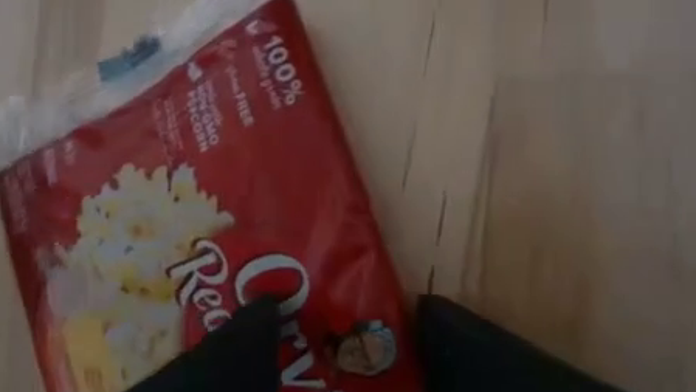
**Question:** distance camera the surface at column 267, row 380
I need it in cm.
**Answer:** 8.5 centimeters

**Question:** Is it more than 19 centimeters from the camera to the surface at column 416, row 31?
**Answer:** no

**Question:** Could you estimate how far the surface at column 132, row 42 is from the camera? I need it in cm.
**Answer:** 13.5 centimeters

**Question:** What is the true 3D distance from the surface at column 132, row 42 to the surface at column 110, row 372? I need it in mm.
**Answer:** 87 millimeters

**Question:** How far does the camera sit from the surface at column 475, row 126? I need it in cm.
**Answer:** 10.8 centimeters

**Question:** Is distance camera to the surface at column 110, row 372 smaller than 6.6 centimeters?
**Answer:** no

